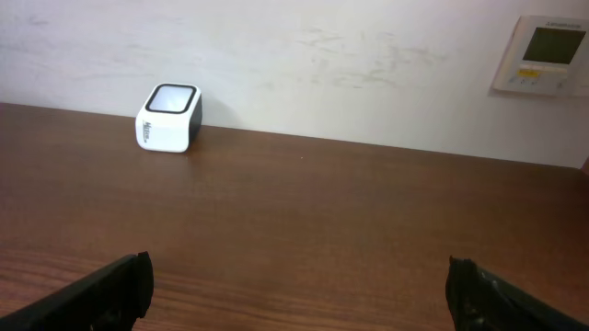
- distance from camera to the wall thermostat panel at column 545, row 55?
(A) 727 millimetres
(B) 517 millimetres
- (B)
- The surface at column 284, row 125 — depth?
(A) 369 millimetres
(B) 629 millimetres
- (B)
- Depth check: is the surface at column 16, row 74 in front of the surface at column 386, row 272 from the camera's point of view?
(A) Yes
(B) No
- (B)
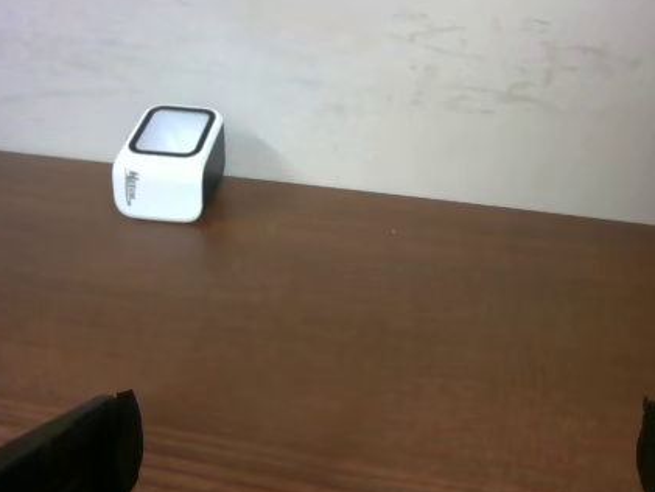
- distance from camera to the surface at column 125, row 47?
(A) 605 millimetres
(B) 1143 millimetres
(C) 320 millimetres
(D) 2158 millimetres
- (A)
- The surface at column 581, row 388 — depth?
(A) 344 millimetres
(B) 600 millimetres
- (A)
- Depth check: is the surface at column 154, row 444 in front of the surface at column 531, row 156 from the camera's point of view?
(A) No
(B) Yes
- (B)
